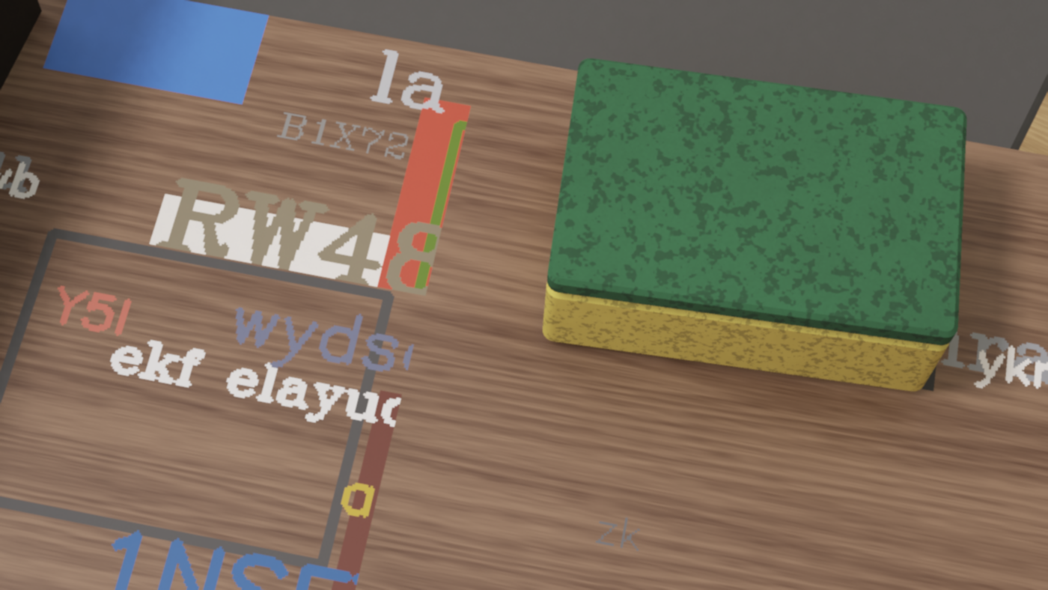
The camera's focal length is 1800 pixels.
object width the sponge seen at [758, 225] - 8 centimeters
